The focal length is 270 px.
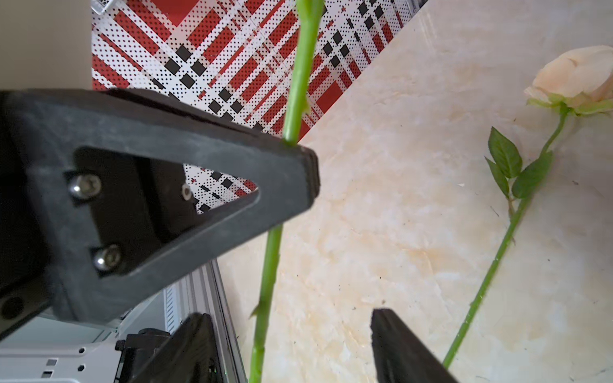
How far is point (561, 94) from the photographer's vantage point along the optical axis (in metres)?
0.31

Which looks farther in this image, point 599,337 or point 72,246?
point 599,337

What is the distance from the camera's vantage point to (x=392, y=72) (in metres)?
0.54

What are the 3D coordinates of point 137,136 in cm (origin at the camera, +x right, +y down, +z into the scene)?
(-4.4, -1.4, 6.7)

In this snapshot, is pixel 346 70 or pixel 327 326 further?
pixel 346 70

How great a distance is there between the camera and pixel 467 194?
0.35 meters

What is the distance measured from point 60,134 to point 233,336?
453 millimetres

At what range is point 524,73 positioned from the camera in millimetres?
384

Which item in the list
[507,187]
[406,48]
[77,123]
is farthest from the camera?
[406,48]

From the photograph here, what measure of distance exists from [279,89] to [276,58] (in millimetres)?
62

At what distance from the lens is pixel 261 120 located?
0.60 meters

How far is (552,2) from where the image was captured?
1.352 feet

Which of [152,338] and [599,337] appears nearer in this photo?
[599,337]

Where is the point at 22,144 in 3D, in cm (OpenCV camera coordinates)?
(-7.2, -1.1, 6.3)

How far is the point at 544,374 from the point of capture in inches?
9.81

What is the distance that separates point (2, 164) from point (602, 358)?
0.38m

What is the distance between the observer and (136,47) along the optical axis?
42.4cm

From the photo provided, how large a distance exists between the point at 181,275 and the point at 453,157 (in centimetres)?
39.1

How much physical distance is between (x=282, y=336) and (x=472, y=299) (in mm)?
247

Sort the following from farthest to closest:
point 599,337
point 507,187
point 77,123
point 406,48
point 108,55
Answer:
point 406,48, point 108,55, point 507,187, point 599,337, point 77,123

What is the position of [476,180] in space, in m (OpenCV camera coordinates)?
(0.210, -0.013, 0.353)

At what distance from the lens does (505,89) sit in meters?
0.39

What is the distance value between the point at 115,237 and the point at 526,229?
36.4 centimetres
